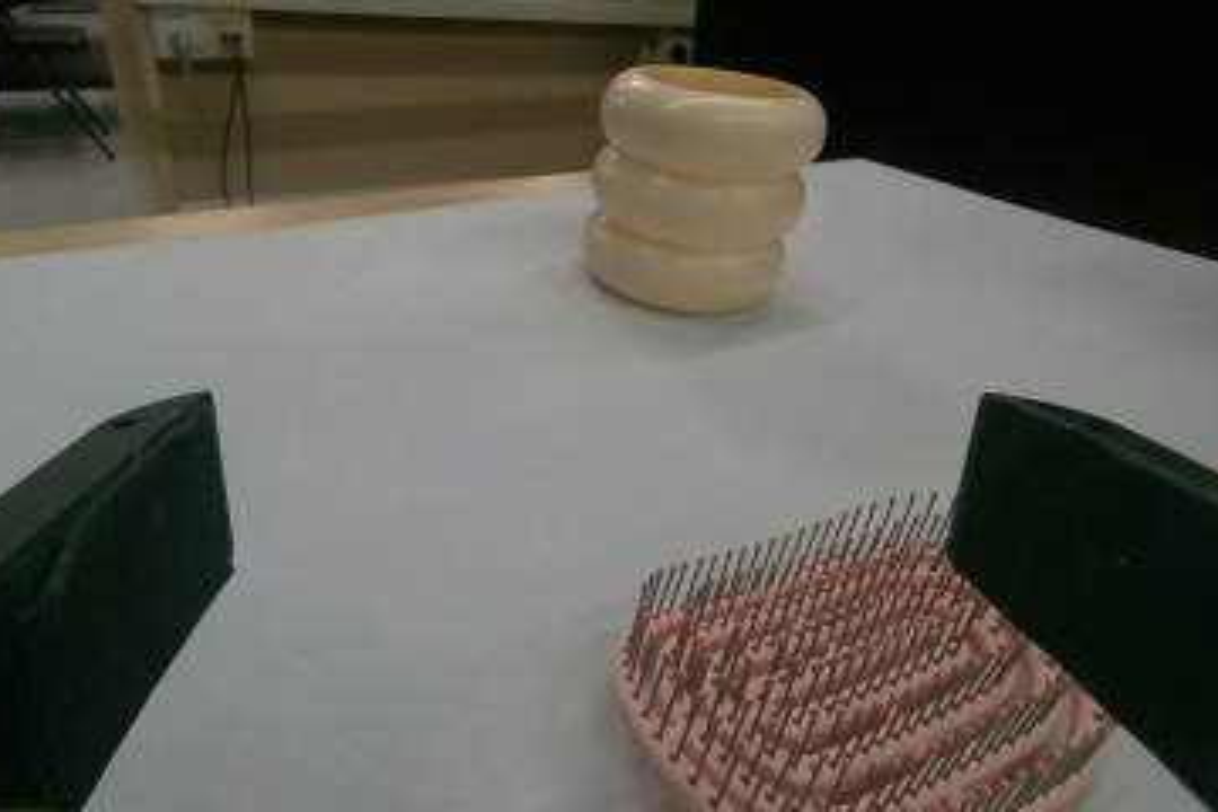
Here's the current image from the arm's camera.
Question: In this gripper camera view, is the cream ringed cup too wide to fit between fingers that open to 5 centimeters?
a: Yes b: No
Answer: a

Question: Tell me if the cream ringed cup is up or down from the pink hairbrush in this photo.
a: down b: up
Answer: b

Question: Look at the pink hairbrush. Is the cream ringed cup closer to the camera than that, or farther?
a: farther b: closer
Answer: a

